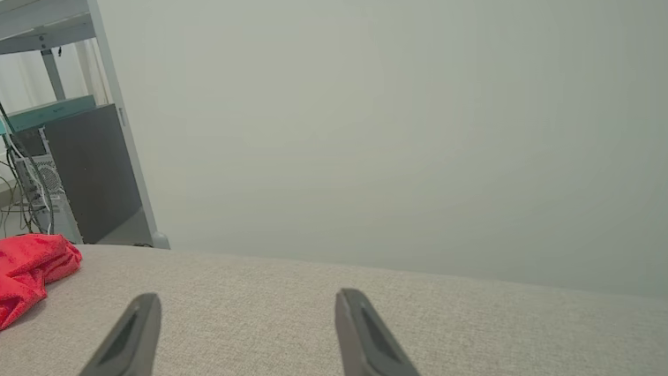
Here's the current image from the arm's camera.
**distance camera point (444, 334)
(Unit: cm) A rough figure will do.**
30 cm

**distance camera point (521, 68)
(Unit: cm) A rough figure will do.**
59 cm

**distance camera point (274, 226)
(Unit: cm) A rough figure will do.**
78 cm

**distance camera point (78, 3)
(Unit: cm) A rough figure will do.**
86 cm

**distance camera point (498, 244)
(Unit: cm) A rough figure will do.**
66 cm

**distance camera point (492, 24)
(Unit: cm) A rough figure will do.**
59 cm

